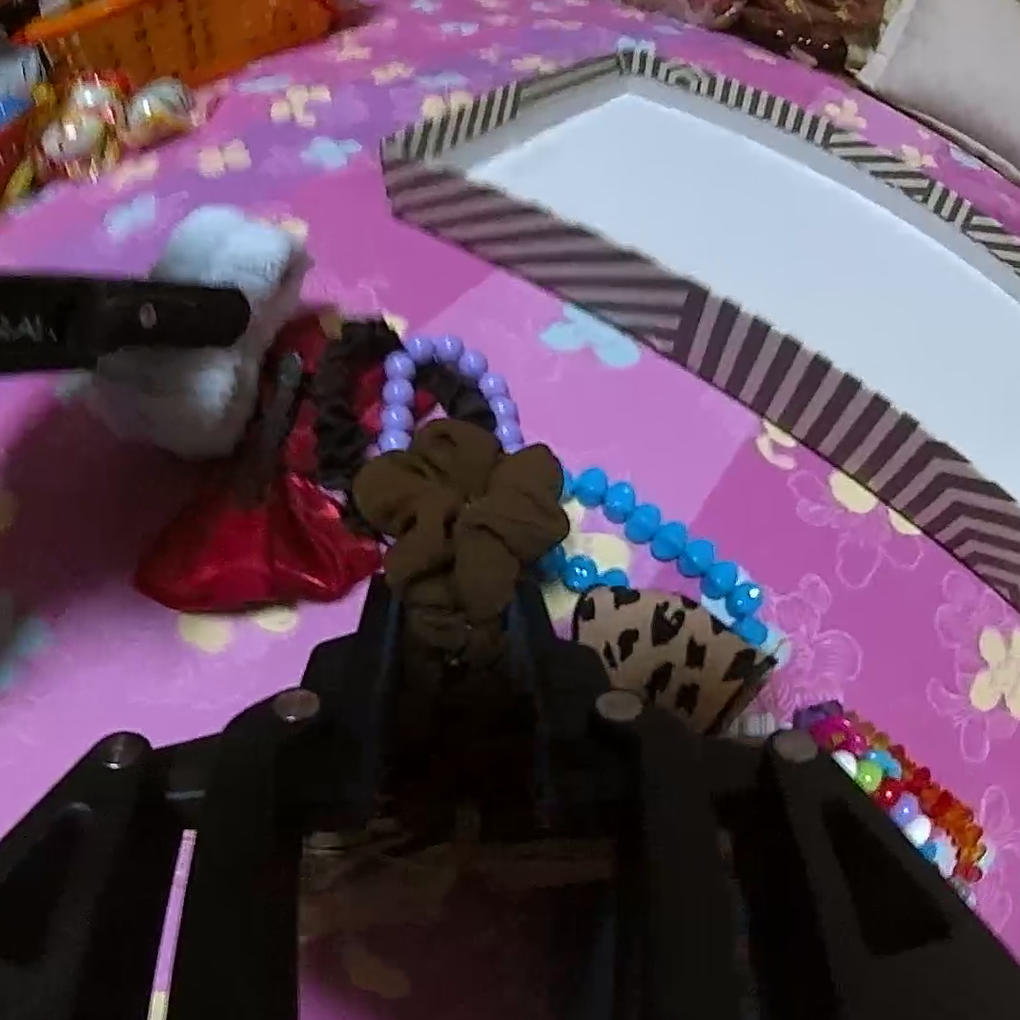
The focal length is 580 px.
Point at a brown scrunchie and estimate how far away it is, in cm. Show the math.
Position in the image: (470, 513)
Edges: (384, 567), (562, 511)
Apparent span = sqrt((562 - 384)^2 + (567 - 511)^2) = 187 px
Real span ≈ 3.8 cm
Depth = focal length * real span / apparent span = 580 * 3.8 / 187 = 11.8 cm
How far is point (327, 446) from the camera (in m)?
0.158
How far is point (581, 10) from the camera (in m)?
0.527
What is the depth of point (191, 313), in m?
0.135
